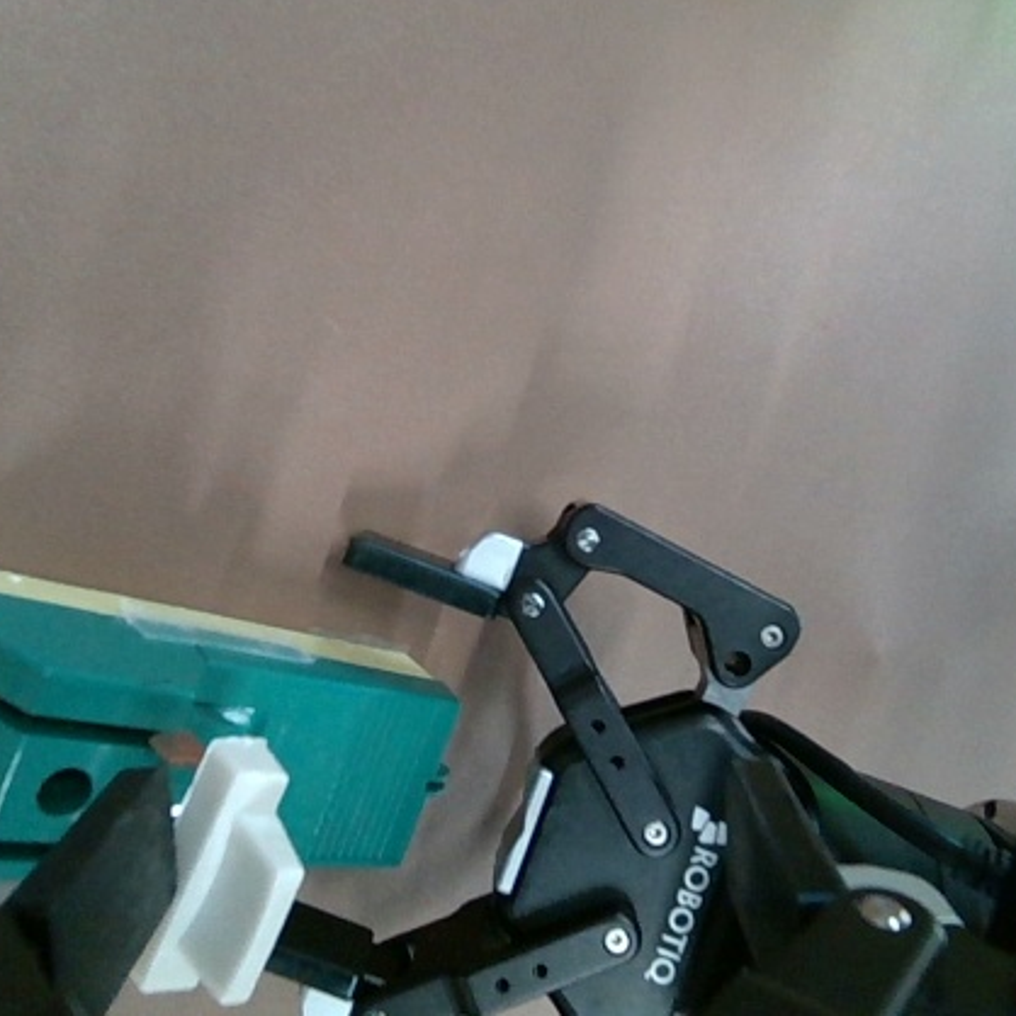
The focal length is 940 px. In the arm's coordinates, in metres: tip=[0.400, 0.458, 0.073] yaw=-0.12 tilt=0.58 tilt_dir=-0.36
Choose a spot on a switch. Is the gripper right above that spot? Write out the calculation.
Switch: at (224, 871)
Where the gripper would land: (328, 655)
Gap right in the image ≈ -0.040 m
Gap up in the image ≈ 0.000 m
Image right, in the arm's axes = (cos(yaw), sin(yaw)) = (cos(-0.12), sin(-0.12)) = (0.993, -0.120)
Image up, in the arm's axes = (-sin(yaw), cos(yaw)) = (0.120, 0.993)
Move = gap right × image right + gap up × image up = -0.040 × (0.993, -0.120) + 0.000 × (0.120, 0.993) = (-0.040, 0.005) m
Target = tip + move = (0.400, 0.458) + (-0.040, 0.005) = (0.360, 0.463) m
Length of the move = √((-0.040)² + 0.005²) = 0.040 m
Lined up (within 0.02 m)? 0.040 ≥ 0.02, so no
